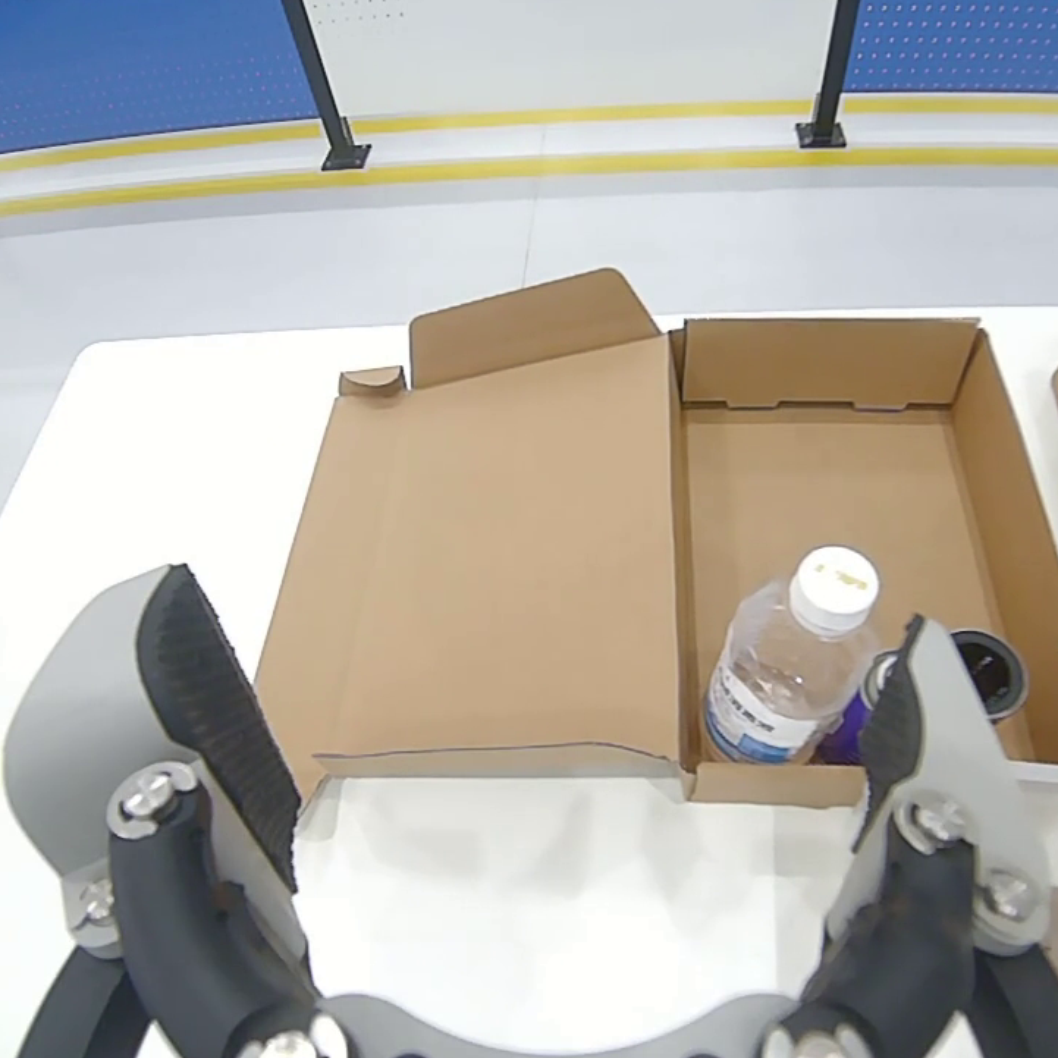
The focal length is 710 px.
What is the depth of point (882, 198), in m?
1.927
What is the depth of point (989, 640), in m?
0.365
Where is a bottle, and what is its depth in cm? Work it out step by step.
Pixel: (797, 652)
Edges: (734, 619), (852, 693)
Size in the image = √((852 − 734)² + (693 − 619)²) = 139 px
Physical size ≈ 5.9 cm
Distance from the camera = focal length × physical size / size in the image = 710 × 5.9 / 139 = 30.1 cm
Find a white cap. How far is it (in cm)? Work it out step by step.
Pixel: (837, 581)
Edges: (813, 631), (853, 551)
Size in the image = √((853 − 813)² + (631 − 551)²) = 89 px
Physical size ≈ 3.4 cm
Distance from the camera = focal length × physical size / size in the image = 710 × 3.4 / 89 = 27.1 cm
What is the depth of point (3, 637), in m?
0.490
